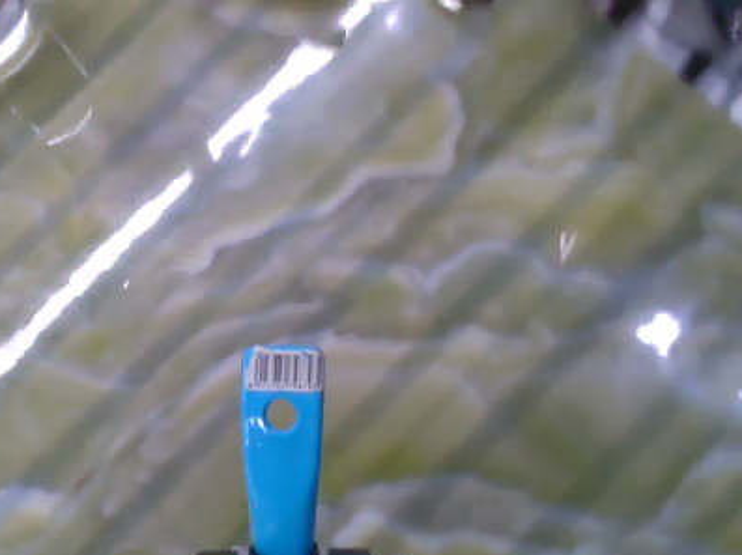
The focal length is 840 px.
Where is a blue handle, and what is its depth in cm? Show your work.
Location: (283, 367)
Edge pixels: (243, 468), (318, 468)
Apparent span = 318 - 243 = 75 px
Physical span ≈ 1.4 cm
Depth = focal length * physical span / apparent span = 840 * 1.4 / 75 = 15.7 cm
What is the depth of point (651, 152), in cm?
34.9
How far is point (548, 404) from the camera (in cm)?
33.3
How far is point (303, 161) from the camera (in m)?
0.367
